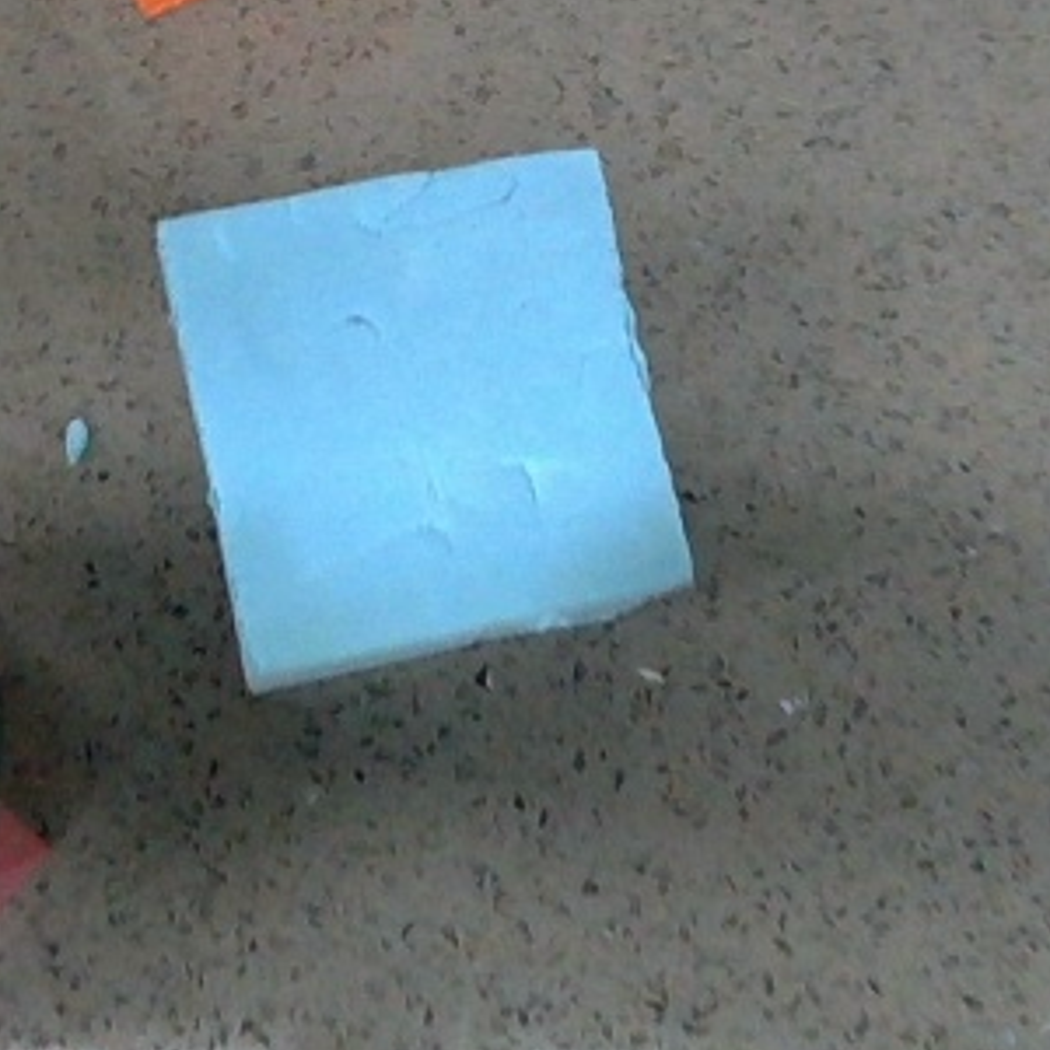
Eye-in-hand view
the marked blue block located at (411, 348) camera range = 18.2 cm
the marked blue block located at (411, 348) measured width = 5.8 cm
